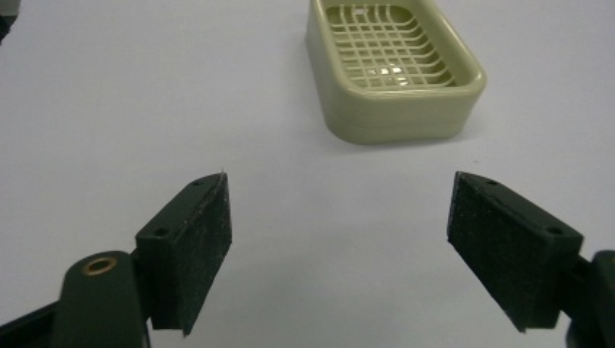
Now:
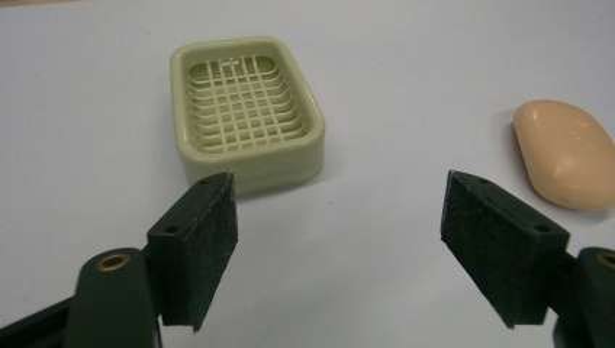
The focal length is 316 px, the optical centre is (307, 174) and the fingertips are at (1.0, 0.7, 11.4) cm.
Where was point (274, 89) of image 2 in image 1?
[413, 40]
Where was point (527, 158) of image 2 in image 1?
out of view
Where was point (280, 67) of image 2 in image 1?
[419, 17]
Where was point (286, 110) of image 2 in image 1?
[429, 62]
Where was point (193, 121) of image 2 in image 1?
[341, 59]
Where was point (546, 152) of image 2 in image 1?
out of view
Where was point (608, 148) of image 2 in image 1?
out of view
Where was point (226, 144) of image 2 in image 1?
[372, 87]
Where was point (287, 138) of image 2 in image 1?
[437, 87]
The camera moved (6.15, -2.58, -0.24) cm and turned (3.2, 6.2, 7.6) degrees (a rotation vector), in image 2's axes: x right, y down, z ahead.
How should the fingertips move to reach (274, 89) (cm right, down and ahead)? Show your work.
Same point in image 1: (413, 40)
Lens distortion: small
Corrected for the turn = (413, 40) rotated by (-3.2, -6.2, -7.6) degrees = (358, 54)
Shift in x = 358 - 274 = 84 px
Pixels from centre = 358 - 307 = 51 px
Depth = (focal length × move right - pixels from centre × move ahead) / shift = (316 × 6.15 - 51 × (-0.24)) / 84 = (1943.4 - (-12.24)) / 84 = 1955.64 / 84 = 23.3 cm
Right of the camera = (x - centre x) × depth / focal length = (274 - 307) × 23.3 / 316 = -2.4 cm
Down from the camera = (y - centre y) × depth / focal length = (89 - 174) × 23.3 / 316 = -6.3 cm
Offset = (right, down, depth) - fingertips = (-2.4, -6.3, 23.3) - (1.0, 0.7, 11.4) = (-3.4, -7.0, 11.9) cm
Would closing now pinch that exact spot? no
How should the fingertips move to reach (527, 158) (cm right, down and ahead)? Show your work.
Same point in image 1: out of view, so can't triangulate
Estimated depth ≈ 20.5 cm
Right of the camera = (x - centre x) × depth / focal length = (527 - 307) × 20.5 / 316 = 14.3 cm
Down from the camera = (y - centre y) × depth / focal length = (158 - 174) × 20.5 / 316 = -1.0 cm
Offset = (right, down, depth) - fingertips = (14.3, -1.0, 20.5) - (1.0, 0.7, 11.4) = (13.3, -1.7, 9.1) cm
Would closing now pinch that exact spot? no
